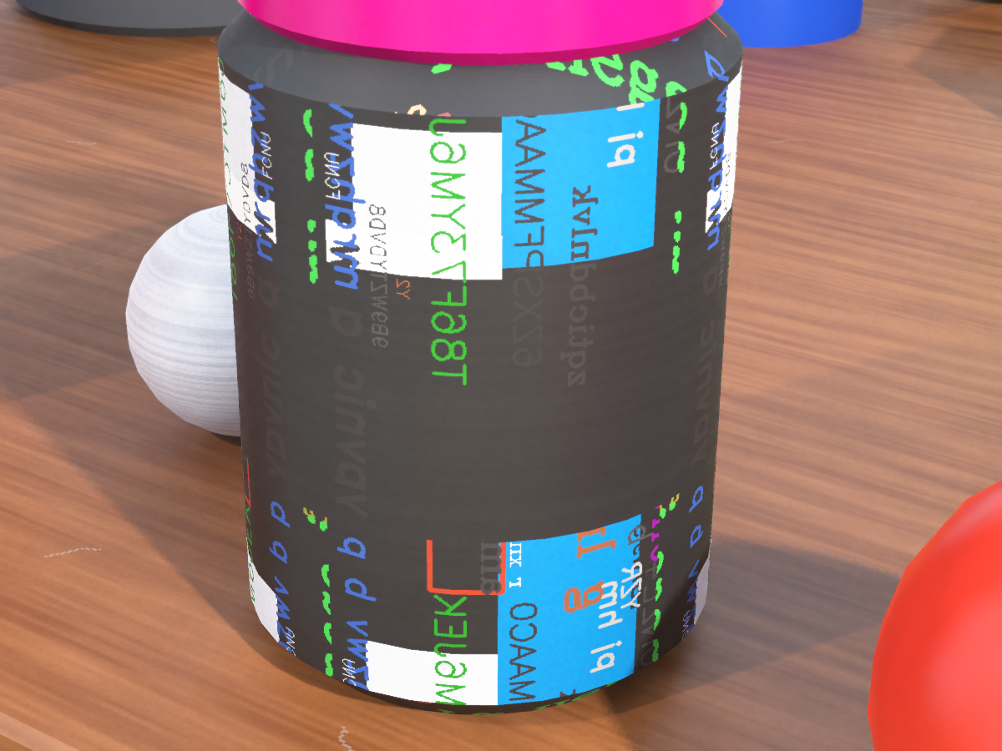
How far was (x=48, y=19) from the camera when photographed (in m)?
0.61

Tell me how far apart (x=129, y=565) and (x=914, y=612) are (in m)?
0.14

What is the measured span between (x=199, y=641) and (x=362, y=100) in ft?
0.33

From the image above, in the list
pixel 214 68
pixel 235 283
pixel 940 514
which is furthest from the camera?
pixel 214 68

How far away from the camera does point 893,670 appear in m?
0.21

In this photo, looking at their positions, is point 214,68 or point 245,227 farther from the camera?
point 214,68

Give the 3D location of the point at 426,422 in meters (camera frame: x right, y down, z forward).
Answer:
(-0.010, 0.006, 0.242)

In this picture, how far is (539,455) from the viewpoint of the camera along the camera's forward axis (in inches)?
9.61

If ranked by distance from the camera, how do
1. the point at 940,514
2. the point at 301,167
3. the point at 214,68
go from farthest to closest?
the point at 214,68
the point at 940,514
the point at 301,167

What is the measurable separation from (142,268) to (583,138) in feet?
0.42

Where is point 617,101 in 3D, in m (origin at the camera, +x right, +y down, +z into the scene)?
(0.014, -0.034, 0.227)

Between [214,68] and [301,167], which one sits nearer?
[301,167]

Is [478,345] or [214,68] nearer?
[478,345]

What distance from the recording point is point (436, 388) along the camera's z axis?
239mm

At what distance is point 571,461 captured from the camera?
24.6cm

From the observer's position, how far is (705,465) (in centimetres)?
26.8

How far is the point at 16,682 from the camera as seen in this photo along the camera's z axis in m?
0.28

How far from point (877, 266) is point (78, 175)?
204mm

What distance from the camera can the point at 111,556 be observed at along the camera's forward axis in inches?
12.09

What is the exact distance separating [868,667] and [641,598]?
0.135ft

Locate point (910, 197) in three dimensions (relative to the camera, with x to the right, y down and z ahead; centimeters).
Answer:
(10.3, -4.5, 46.7)

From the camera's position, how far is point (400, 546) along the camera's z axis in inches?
9.87

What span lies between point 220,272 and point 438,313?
0.317 ft
